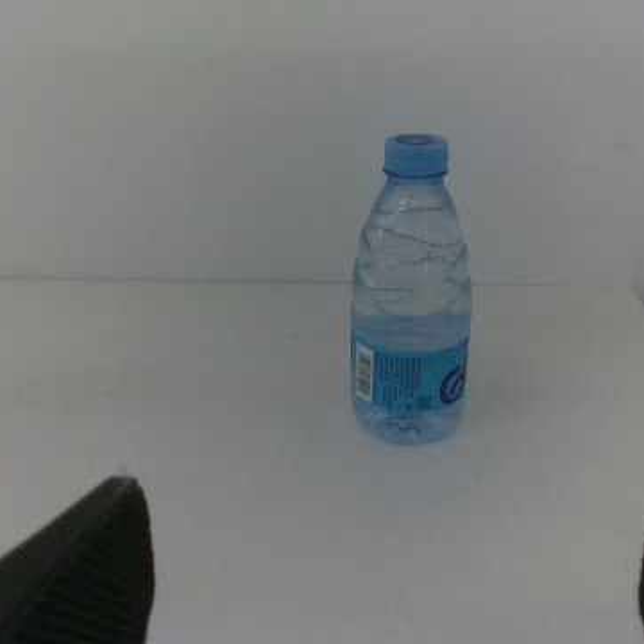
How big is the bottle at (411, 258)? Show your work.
True size ≈ 16.5 cm
Endpoints: (411, 135), (411, 442)
Size in the image = 442 - 135 = 307 px
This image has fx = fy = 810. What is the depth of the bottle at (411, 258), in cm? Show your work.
Distance = focal length · true size / size in the image = 810 · 16.5 / 307 = 43.5 cm
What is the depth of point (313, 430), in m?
0.460
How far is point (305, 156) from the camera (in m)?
0.609
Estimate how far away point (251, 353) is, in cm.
53.6
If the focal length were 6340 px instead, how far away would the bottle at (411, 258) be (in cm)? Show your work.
Distance = focal length · true size / size in the image = 6340 · 16.5 / 307 = 340.7 cm
